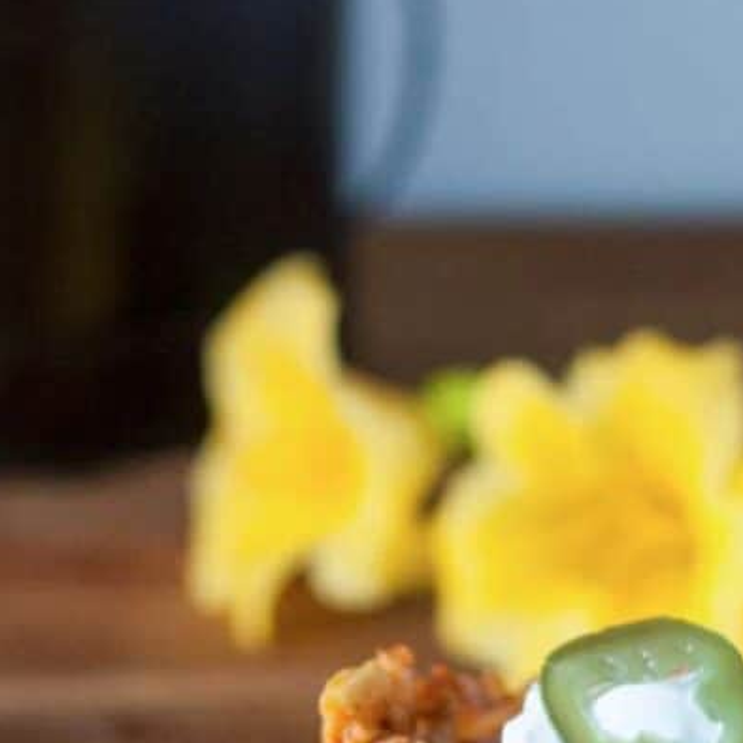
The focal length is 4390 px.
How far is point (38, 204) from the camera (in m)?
0.79
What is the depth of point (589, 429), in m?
0.69
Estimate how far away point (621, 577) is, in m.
0.70
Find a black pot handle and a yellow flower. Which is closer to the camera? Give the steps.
Black pot handle: pixel (415, 46), depth ≈ 92.3 cm
Yellow flower: pixel (300, 462), depth ≈ 75.3 cm
Compare the depths: 75.3 < 92.3
Answer: yellow flower
